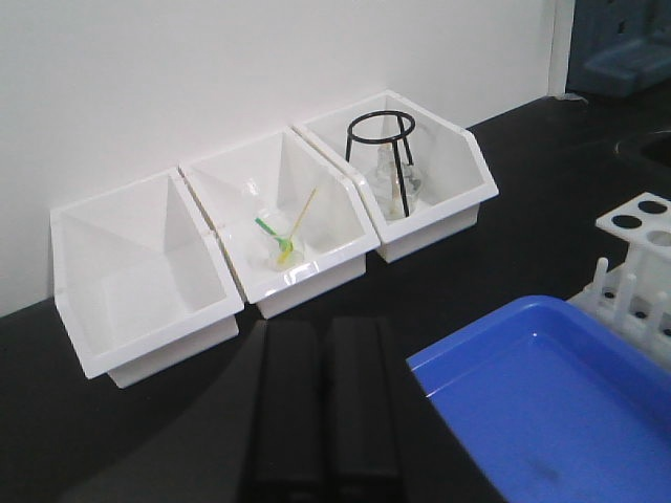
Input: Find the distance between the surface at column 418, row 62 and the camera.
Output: 75 centimeters
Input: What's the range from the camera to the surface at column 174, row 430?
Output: 8 centimeters
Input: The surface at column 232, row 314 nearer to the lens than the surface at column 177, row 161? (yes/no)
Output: Yes
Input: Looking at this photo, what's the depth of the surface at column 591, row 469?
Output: 40 centimeters
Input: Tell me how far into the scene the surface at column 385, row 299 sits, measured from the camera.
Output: 57 centimeters
